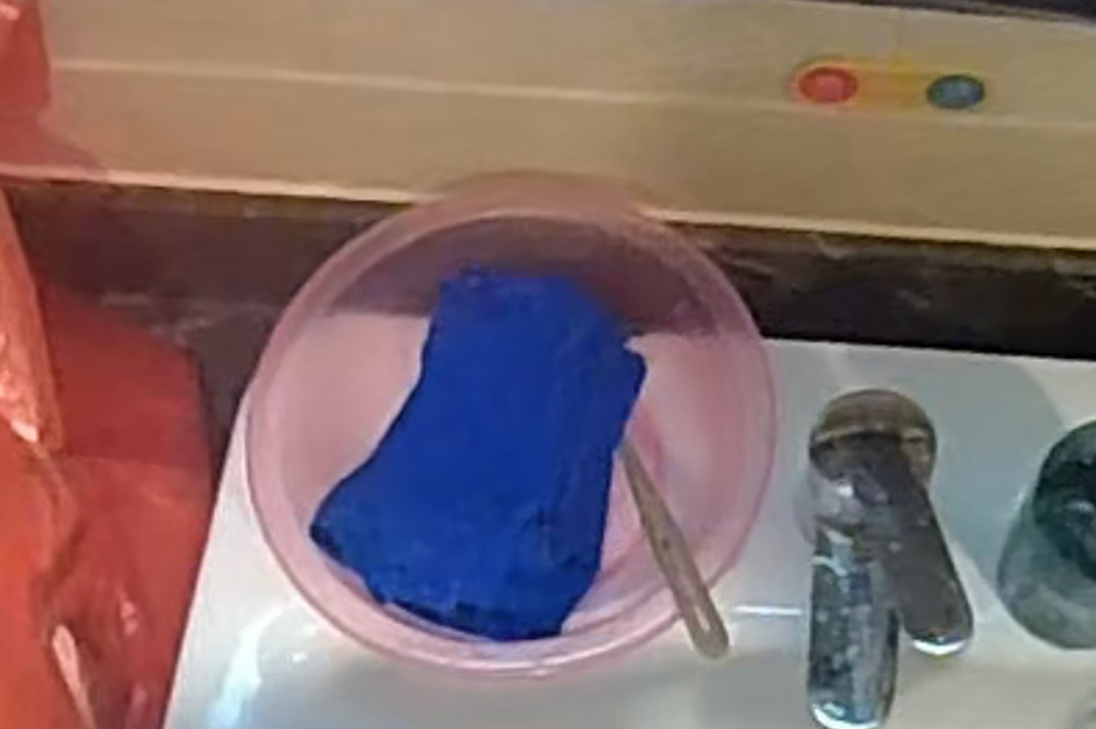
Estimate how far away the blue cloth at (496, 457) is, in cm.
65.5
